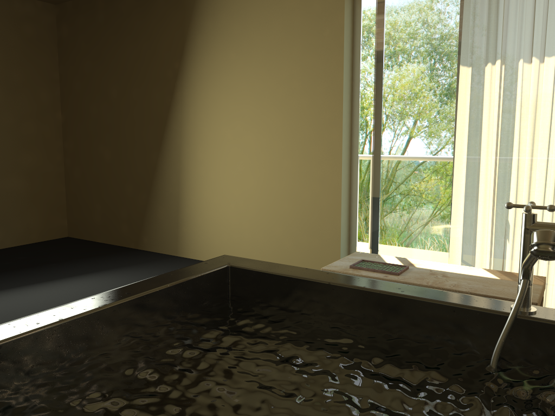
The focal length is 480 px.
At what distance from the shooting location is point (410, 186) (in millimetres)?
3595

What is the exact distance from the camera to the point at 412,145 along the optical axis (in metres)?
3.56

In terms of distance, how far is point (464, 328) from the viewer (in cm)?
114

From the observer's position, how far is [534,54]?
2.90 m

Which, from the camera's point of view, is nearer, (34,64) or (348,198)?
(348,198)

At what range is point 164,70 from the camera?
4.60m

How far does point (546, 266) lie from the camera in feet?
9.77

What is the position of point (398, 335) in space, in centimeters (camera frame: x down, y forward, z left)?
(35, 123, -31)

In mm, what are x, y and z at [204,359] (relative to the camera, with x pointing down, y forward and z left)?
(365, 1101, 167)

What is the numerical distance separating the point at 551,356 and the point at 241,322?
29.7 inches

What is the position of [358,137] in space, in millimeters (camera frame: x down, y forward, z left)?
(-493, 3770, -636)

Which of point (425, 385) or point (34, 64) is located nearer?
point (425, 385)

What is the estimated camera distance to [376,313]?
126 cm

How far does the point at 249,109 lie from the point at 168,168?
3.70 feet

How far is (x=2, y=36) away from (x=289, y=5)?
124 inches

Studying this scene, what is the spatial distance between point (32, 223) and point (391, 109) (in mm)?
4101

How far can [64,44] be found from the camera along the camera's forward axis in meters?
5.40

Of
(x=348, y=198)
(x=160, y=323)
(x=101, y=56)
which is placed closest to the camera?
(x=160, y=323)

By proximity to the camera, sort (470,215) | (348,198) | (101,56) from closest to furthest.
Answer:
(470,215) → (348,198) → (101,56)

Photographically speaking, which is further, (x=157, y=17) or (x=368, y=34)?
(x=157, y=17)

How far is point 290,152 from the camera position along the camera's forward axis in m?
3.94

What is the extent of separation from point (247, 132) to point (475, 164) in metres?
1.89

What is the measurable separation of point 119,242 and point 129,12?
7.85ft
